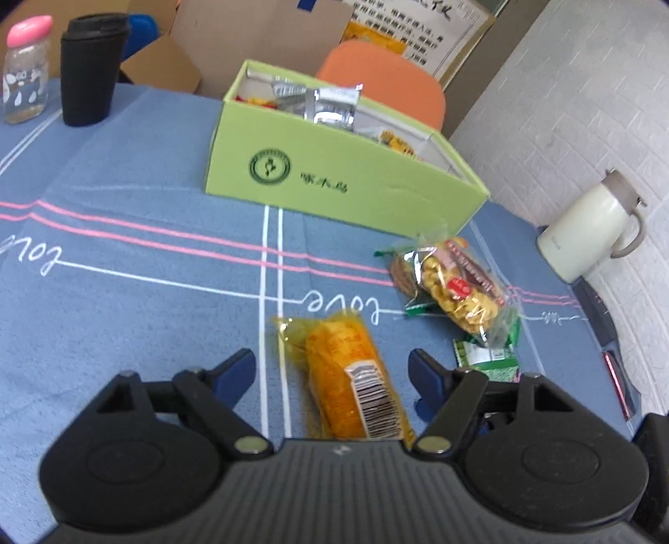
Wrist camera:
Does the yellow snack packet at pixel [351, 385] or the surface at [469, 395] sit farther from the camera?
The farther one is the yellow snack packet at pixel [351, 385].
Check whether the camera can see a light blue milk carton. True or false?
False.
What's the z-distance of the orange chair from the camera (m)?
About 0.62 m.
At which pixel can you see a blue tablecloth, and how far away, in m?
[126, 293], 0.16 m
